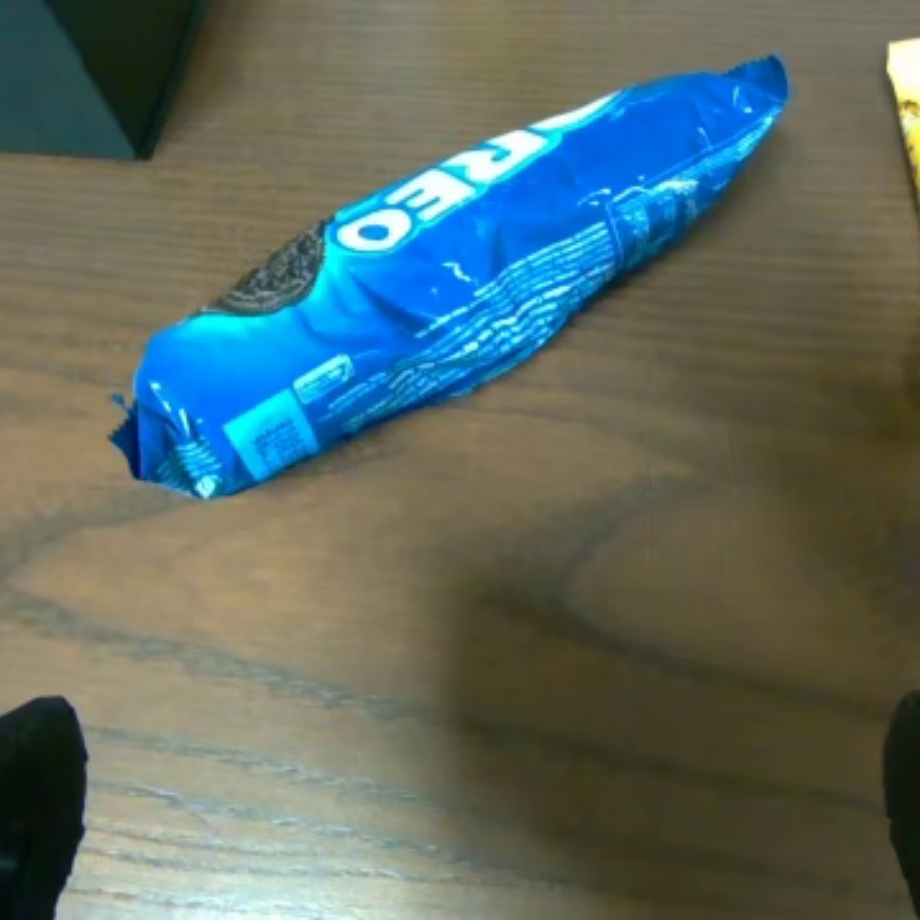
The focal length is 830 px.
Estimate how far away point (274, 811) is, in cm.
18.4
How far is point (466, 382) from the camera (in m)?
0.211
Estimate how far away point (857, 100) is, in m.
0.251
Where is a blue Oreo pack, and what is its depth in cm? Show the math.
Pixel: (443, 256)
Edges: (114, 438), (778, 122)
Apparent size = sqrt((778 - 114)^2 + (438 - 122)^2) = 735 px
Real size ≈ 17.4 cm
Depth = focal length * real size / apparent size = 830 * 17.4 / 735 = 19.6 cm
